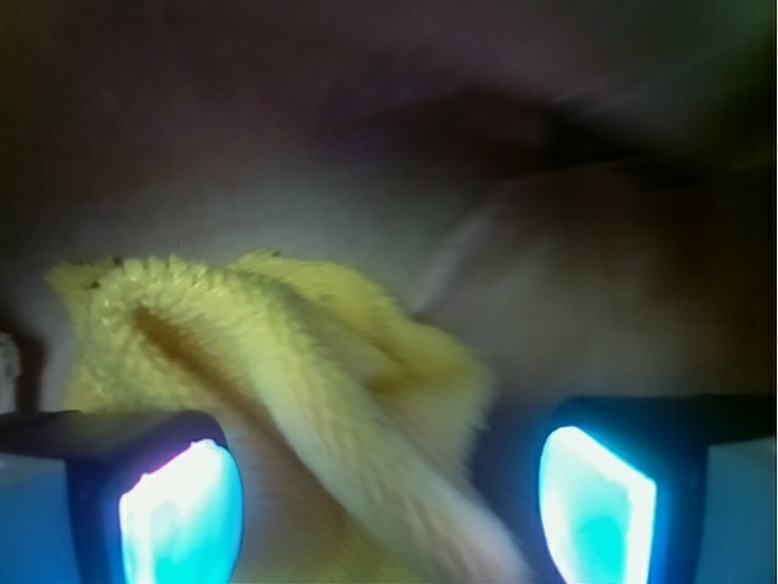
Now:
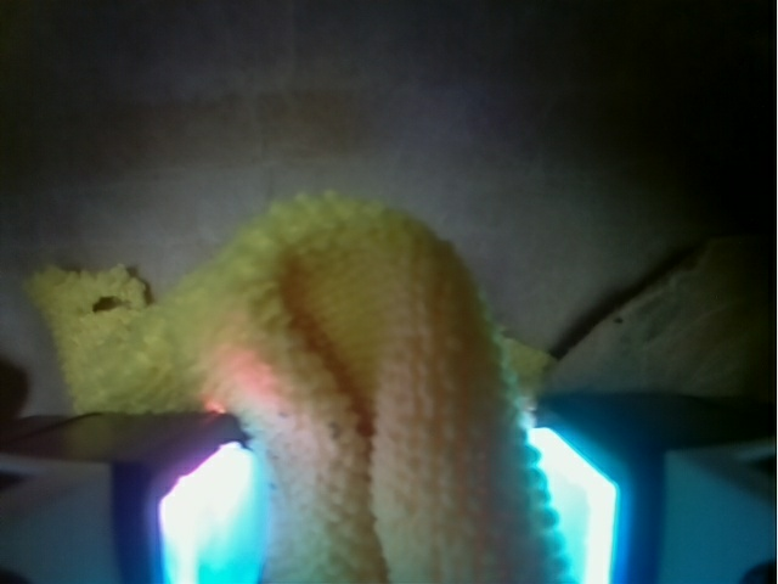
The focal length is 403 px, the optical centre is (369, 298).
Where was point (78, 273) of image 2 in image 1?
[81, 264]
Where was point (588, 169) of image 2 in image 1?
[396, 156]
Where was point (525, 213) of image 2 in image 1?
[362, 190]
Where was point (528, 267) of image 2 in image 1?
[370, 223]
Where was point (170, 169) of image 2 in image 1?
[134, 191]
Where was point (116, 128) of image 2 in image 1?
[97, 169]
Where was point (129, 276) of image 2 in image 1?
[115, 263]
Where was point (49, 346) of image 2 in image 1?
[64, 317]
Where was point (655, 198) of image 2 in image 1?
[444, 168]
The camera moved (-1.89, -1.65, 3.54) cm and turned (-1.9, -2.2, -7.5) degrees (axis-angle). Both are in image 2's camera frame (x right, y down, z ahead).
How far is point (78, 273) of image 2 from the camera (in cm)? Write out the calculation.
Match in image 1: (81, 264)
Lens distortion: too large to triangulate
Depth ≈ 6.3 cm
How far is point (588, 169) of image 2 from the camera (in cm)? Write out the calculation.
Match in image 1: (396, 156)
Lens distortion: small
With the camera's turn undone = (396, 156) rotated by (1.9, 2.2, 7.5) degrees = (431, 146)
Disparity in x = 431 - 588 = -157 px
Pixels from centre = 431 - 369 = 62 px
Depth = (focal length * move right - pixels from centre * move ahead) / disparity = (403 * (-1.89) - 62 * 3.54) / (-157) = (-761.67 - 219.48) / (-157) = -981.15 / (-157) = 6.2 cm
